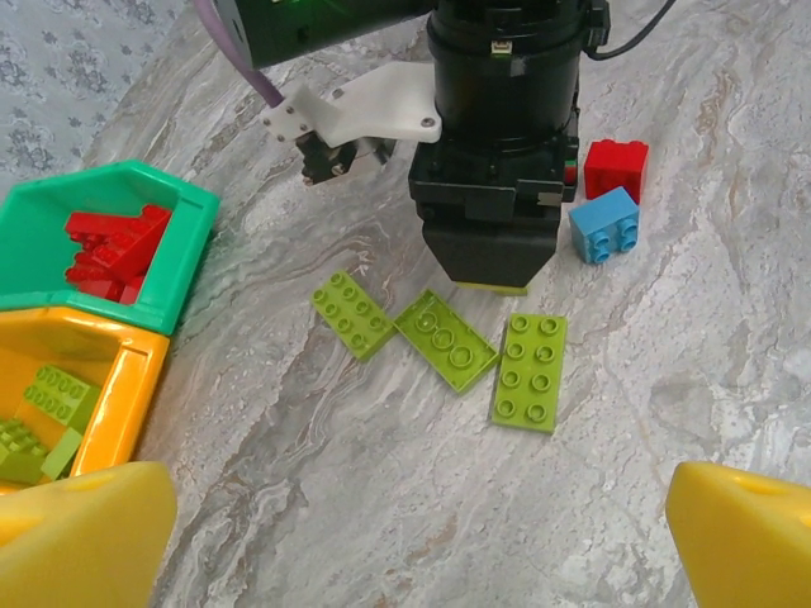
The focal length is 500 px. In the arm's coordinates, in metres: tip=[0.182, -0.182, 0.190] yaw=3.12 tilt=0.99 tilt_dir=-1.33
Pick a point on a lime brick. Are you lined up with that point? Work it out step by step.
Lime brick: pixel (527, 389)
Going straight down, the gripper lands at: (554, 539)
Offset right in the picture ≈ -0.004 m
Offset up in the picture ≈ 0.073 m
Picture right, in the arm's axes = (cos(yaw), sin(yaw)) = (cos(3.12), sin(3.12)) = (-1.000, 0.022)
Picture up, in the arm's axes = (-sin(yaw), cos(yaw)) = (-0.022, -1.000)
Move = offset right × picture right + offset up × picture up = -0.004 × (-1.000, 0.022) + 0.073 × (-0.022, -1.000) = (0.002, -0.073) m
Target = tip + move = (0.182, -0.182) + (0.002, -0.073) = (0.184, -0.255) m
Length of the move = √(0.002² + (-0.073)²) = 0.073 m
Lined up (within 0.02 m)? 0.073 ≥ 0.02, so no
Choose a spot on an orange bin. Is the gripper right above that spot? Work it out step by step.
Orange bin: pixel (32, 335)
Going straight down, the gripper lands at: (554, 539)
Offset right in the picture ≈ -0.336 m
Offset up in the picture ≈ 0.134 m
Picture right, in the arm's axes = (cos(yaw), sin(yaw)) = (cos(3.12), sin(3.12)) = (-1.000, 0.022)
Picture up, in the arm's axes = (-sin(yaw), cos(yaw)) = (-0.022, -1.000)
Move = offset right × picture right + offset up × picture up = -0.336 × (-1.000, 0.022) + 0.134 × (-0.022, -1.000) = (0.333, -0.141) m
Target = tip + move = (0.182, -0.182) + (0.333, -0.141) = (0.515, -0.323) m
Length of the move = √(0.333² + (-0.141)²) = 0.362 m
Lined up (within 0.02 m)? 0.362 ≥ 0.02, so no
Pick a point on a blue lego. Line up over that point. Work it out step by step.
Blue lego: pixel (603, 222)
Going straight down, the gripper lands at: (554, 539)
Offset right in the picture ≈ 0.050 m
Offset up in the picture ≈ 0.152 m
Picture right, in the arm's axes = (cos(yaw), sin(yaw)) = (cos(3.12), sin(3.12)) = (-1.000, 0.022)
Picture up, in the arm's axes = (-sin(yaw), cos(yaw)) = (-0.022, -1.000)
Move = offset right × picture right + offset up × picture up = 0.050 × (-1.000, 0.022) + 0.152 × (-0.022, -1.000) = (-0.053, -0.151) m
Target = tip + move = (0.182, -0.182) + (-0.053, -0.151) = (0.129, -0.333) m
Length of the move = √((-0.053)² + (-0.151)²) = 0.160 m
Lined up to begin with (within 0.02 m)? 0.160 ≥ 0.02, so no
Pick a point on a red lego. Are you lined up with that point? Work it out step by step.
Red lego: pixel (128, 252)
Going straight down, the gripper lands at: (554, 539)
Offset right in the picture ≈ -0.279 m
Offset up in the picture ≈ 0.197 m
Picture right, in the arm's axes = (cos(yaw), sin(yaw)) = (cos(3.12), sin(3.12)) = (-1.000, 0.022)
Picture up, in the arm's axes = (-sin(yaw), cos(yaw)) = (-0.022, -1.000)
Move = offset right × picture right + offset up × picture up = -0.279 × (-1.000, 0.022) + 0.197 × (-0.022, -1.000) = (0.275, -0.203) m
Target = tip + move = (0.182, -0.182) + (0.275, -0.203) = (0.457, -0.385) m
Length of the move = √(0.275² + (-0.203)²) = 0.342 m
Lined up (within 0.02 m)? 0.342 ≥ 0.02, so no
